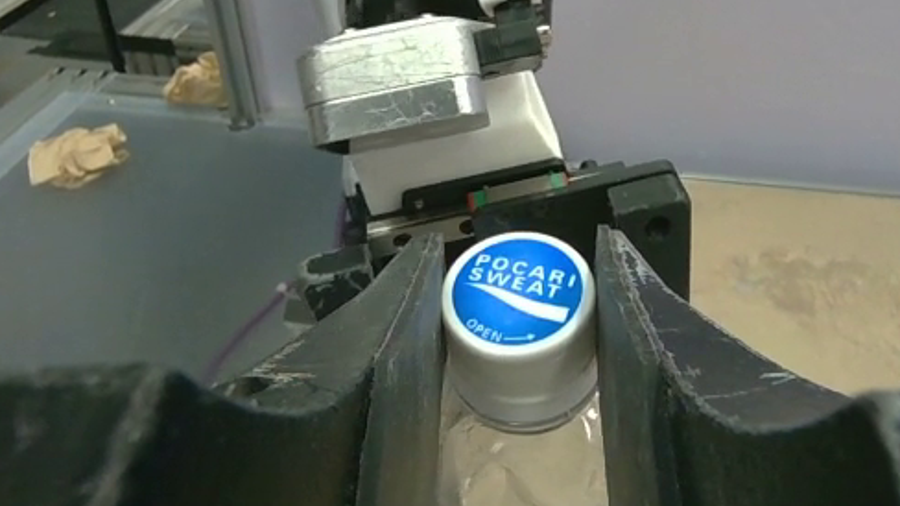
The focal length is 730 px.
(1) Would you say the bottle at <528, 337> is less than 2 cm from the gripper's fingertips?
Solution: nope
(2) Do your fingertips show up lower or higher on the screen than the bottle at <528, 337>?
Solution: higher
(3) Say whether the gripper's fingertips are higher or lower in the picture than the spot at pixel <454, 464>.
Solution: higher
